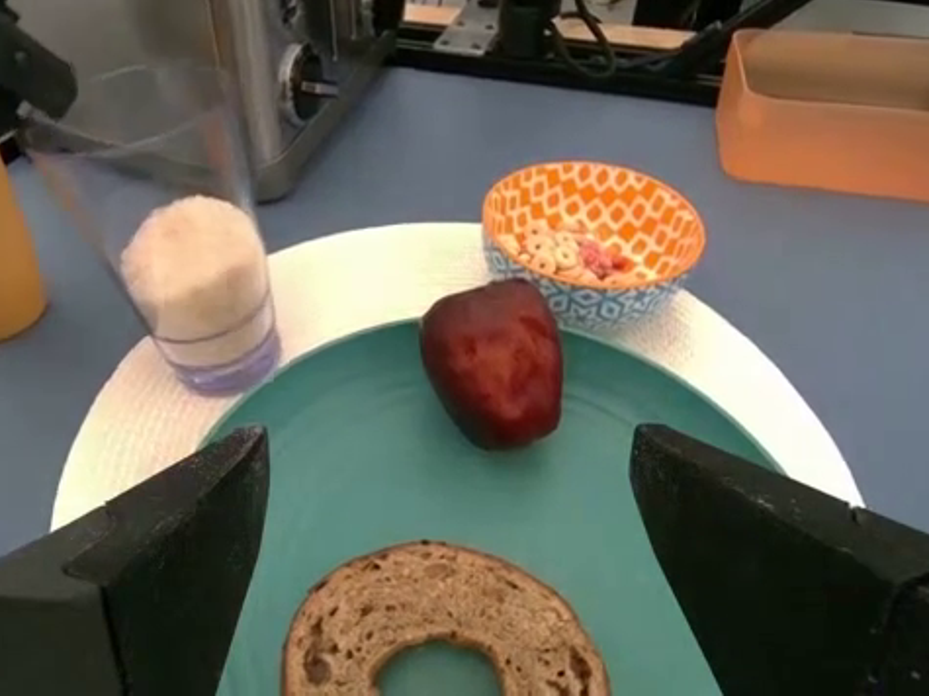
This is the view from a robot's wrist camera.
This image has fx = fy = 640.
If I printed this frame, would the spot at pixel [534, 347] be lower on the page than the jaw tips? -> No.
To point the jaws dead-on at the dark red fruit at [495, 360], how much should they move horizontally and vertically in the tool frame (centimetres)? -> Shift 3.4 centimetres right and 3.8 centimetres down.
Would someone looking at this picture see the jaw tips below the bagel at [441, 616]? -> No.
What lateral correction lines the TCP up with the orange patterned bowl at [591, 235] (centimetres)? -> Maybe 12.0 centimetres right.
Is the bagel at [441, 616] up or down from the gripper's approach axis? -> Go down.
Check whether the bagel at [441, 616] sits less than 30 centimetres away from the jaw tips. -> Yes
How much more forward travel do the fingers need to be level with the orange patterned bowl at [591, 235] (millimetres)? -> Looks like 314 millimetres.
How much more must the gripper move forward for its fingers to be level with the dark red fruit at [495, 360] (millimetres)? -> Approximately 152 millimetres.
